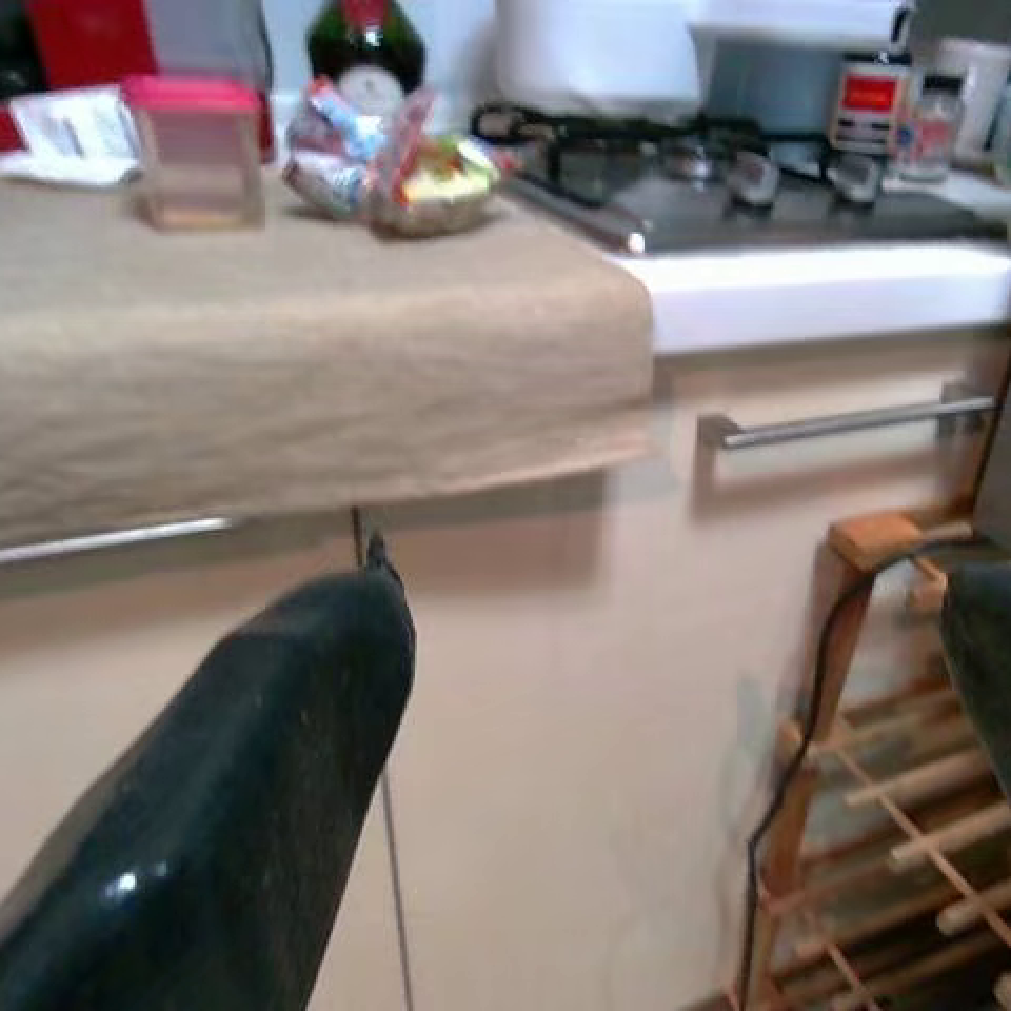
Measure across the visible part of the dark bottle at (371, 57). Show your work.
True size: about 9.1 cm
Endpoints: (310, 57), (424, 57)
Apparent size = 424 - 310 = 114 px
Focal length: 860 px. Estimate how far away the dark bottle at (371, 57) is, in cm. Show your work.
Depth = focal length * true size / apparent size = 860 * 9.1 / 114 = 68.6 cm
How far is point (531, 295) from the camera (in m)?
0.37
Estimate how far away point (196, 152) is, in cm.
41.1
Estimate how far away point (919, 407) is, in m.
0.50
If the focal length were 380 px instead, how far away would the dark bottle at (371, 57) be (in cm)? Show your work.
Depth = focal length * true size / apparent size = 380 * 9.1 / 114 = 30.3 cm
